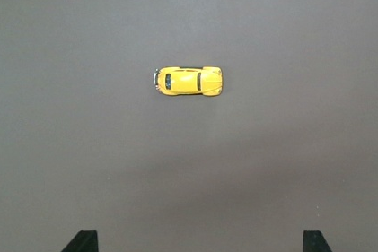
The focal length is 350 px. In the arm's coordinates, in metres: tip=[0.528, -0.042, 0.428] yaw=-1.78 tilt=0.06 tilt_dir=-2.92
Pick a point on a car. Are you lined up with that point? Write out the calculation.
Car: at (188, 80)
Where the gripper would land: (211, 106)
Error right in the image ≈ -0.036 m
Error up in the image ≈ 0.046 m
Image right, in the arm's axes = (cos(yaw), sin(yaw)) = (cos(-1.78), sin(-1.78)) = (-0.208, -0.978)
Image up, in the arm's axes = (-sin(yaw), cos(yaw)) = (0.978, -0.208)
Move = error right * image right + error up * image up = -0.036 * (-0.208, -0.978) + 0.046 * (0.978, -0.208) = (0.052, 0.026) m
New position = tip + move = (0.528, -0.042) + (0.052, 0.026) = (0.580, -0.016) m
Length of the move = sqrt(0.052^2 + 0.026^2) = 0.058 m
Lined up (within 0.02 m)? 0.058 >= 0.02, so no
